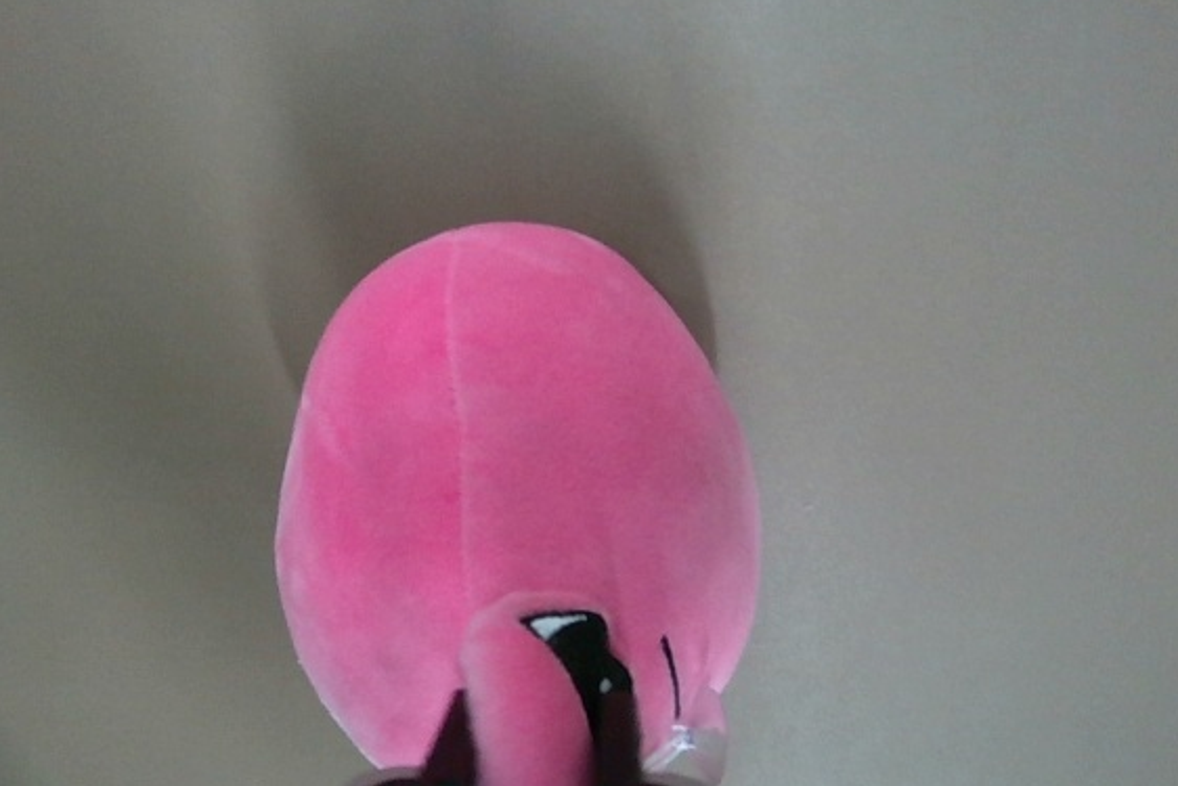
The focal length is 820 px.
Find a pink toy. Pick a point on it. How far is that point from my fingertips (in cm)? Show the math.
Where the fingertips would meet: at (542, 775), depth ≈ 16.4 cm
Pink toy: at (518, 474), depth ≈ 17.3 cm
Forward = object depth − fingertip depth = 17.3 − 16.4 = 0.9 cm
Right of the fingertips ≈ -0.5 cm
Down from the fingertips ≈ -6.1 cm
Distance = √(forward² + right² + down²) = √(0.9² + (-0.5)² + (-6.1)²) = 6.2 cm
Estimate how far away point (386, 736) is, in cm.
18.5
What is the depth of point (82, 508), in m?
0.326
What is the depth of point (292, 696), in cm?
37.3
